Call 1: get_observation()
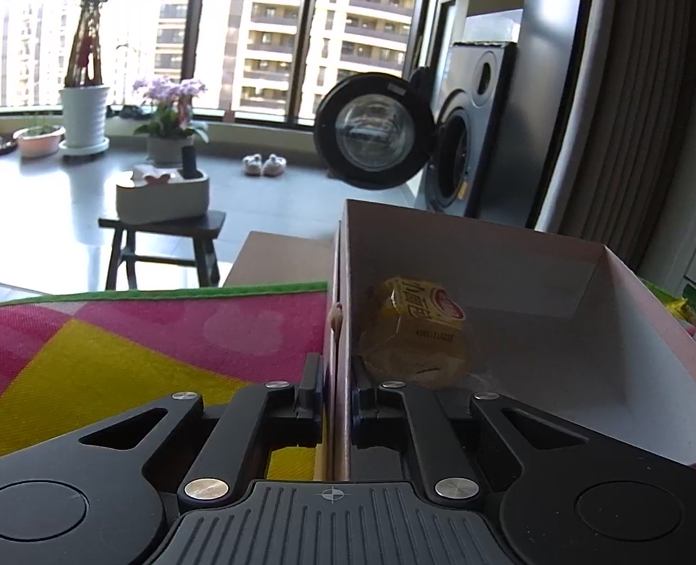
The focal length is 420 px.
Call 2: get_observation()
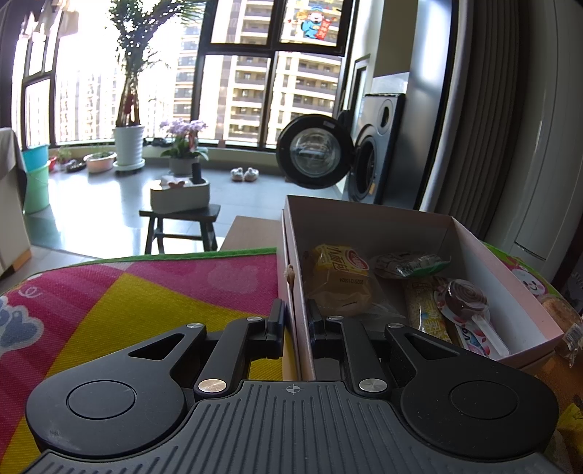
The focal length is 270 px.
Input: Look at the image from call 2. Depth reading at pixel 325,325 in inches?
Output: 3.9 inches.
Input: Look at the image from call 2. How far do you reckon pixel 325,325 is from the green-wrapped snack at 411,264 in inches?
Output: 6.5 inches.
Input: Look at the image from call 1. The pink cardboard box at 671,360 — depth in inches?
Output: 7.0 inches.
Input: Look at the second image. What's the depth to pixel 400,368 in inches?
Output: 2.7 inches.
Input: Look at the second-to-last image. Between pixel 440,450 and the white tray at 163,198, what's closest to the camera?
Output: Pixel 440,450.
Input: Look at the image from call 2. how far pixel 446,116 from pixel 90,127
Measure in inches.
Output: 128.6 inches.
